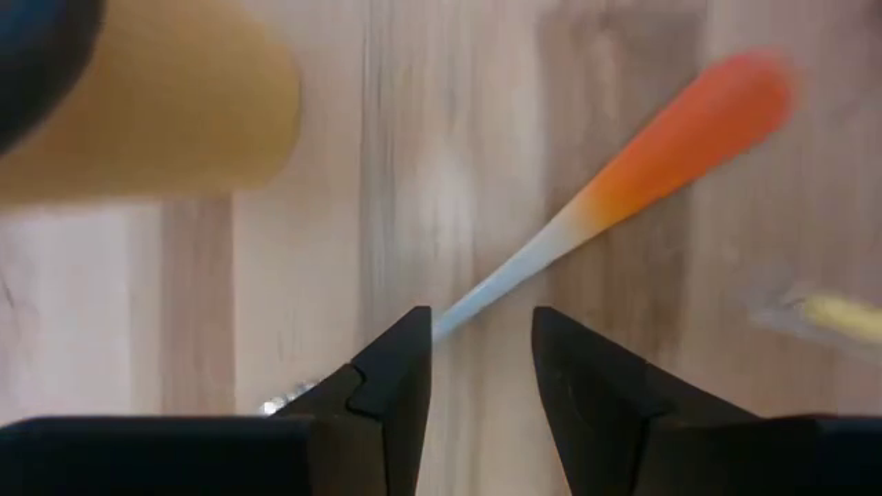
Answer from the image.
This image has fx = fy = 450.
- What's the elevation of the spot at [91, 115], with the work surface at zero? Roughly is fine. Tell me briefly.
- It's 64 mm up.
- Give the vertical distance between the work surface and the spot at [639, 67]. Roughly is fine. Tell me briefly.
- It's 0 mm up.
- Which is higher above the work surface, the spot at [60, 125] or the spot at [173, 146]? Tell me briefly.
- The spot at [60, 125] is higher.
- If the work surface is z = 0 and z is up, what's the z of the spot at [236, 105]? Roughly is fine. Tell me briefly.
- Its height is 29 mm.
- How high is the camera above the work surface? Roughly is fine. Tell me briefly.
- The camera is at 124 mm.
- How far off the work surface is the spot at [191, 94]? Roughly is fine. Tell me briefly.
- Its height is 43 mm.
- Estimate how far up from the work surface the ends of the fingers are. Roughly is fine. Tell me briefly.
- The tips are 17 mm up.
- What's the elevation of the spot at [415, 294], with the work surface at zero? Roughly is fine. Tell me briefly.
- Its height is 0 mm.
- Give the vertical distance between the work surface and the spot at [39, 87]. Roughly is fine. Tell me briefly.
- Its height is 74 mm.
